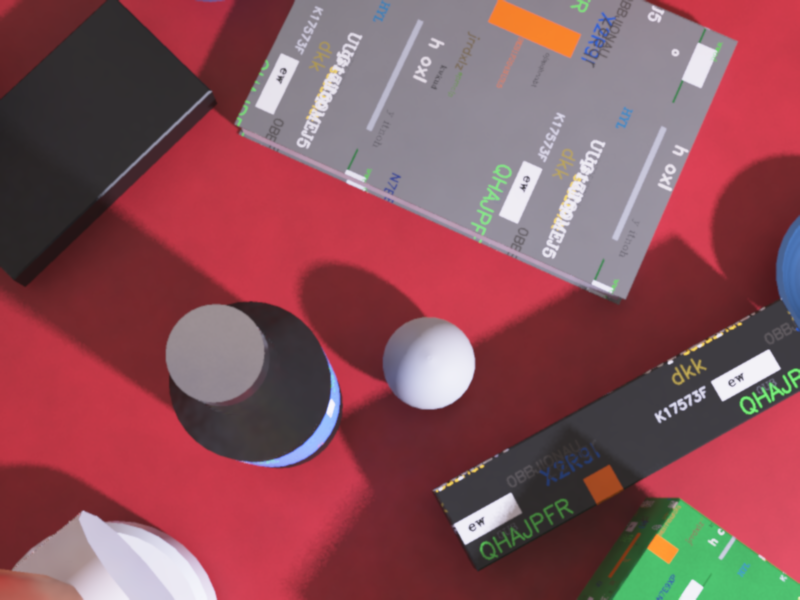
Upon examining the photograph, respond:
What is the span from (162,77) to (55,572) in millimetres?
253

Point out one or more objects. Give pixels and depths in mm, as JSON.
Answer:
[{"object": "book", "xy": [499, 118], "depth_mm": 626}, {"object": "ball", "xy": [428, 363], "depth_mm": 584}]

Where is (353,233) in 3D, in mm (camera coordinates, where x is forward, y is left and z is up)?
(637, 23, 33)

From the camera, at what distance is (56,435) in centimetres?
62.1

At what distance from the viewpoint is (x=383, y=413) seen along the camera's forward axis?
0.62 m

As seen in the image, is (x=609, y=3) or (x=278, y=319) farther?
(x=609, y=3)

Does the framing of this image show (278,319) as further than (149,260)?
No

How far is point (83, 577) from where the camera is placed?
1.573ft

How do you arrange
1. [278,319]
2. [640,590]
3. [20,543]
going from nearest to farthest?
[278,319], [640,590], [20,543]

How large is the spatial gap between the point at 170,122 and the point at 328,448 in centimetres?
17.3

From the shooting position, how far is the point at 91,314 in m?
0.63

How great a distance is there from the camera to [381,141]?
624mm

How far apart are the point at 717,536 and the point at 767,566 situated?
24mm

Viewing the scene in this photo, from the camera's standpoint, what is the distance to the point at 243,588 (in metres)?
0.61

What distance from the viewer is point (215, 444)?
1.557 feet

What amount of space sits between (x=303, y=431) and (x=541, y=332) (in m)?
0.18

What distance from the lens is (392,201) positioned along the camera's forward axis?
0.64 metres

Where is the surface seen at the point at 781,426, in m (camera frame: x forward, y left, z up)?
(0.623, -0.183, -0.061)
